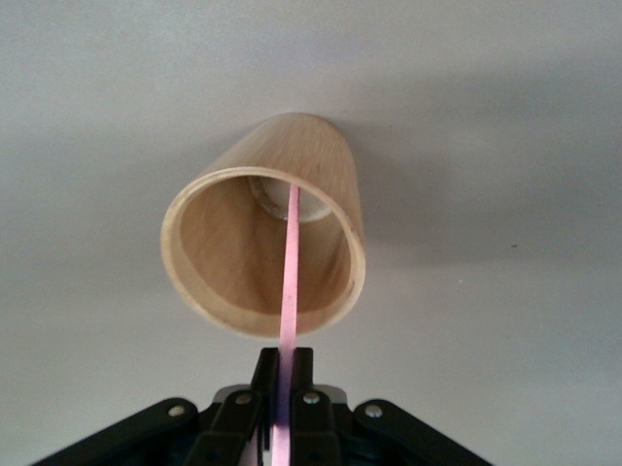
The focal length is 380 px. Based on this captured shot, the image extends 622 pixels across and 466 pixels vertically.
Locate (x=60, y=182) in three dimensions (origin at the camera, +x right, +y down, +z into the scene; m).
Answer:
(-0.191, -0.040, 0.281)

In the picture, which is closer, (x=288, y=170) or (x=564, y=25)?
(x=288, y=170)

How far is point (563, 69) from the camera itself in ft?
0.740

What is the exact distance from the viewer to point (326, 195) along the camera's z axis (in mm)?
139

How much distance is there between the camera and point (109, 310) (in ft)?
1.092

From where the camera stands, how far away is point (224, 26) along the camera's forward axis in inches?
8.99

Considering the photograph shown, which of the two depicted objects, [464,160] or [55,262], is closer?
[464,160]

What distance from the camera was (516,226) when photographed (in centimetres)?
27.3

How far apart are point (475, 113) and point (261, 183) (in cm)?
14.7

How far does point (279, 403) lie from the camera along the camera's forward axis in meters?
0.136

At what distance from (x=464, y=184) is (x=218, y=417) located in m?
0.221

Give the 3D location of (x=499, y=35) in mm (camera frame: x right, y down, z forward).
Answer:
(110, -118, 220)

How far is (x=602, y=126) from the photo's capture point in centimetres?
23.9

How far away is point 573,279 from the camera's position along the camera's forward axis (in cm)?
28.8

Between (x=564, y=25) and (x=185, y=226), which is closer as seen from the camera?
(x=185, y=226)

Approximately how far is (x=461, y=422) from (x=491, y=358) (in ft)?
0.279

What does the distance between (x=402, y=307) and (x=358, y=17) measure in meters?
0.214
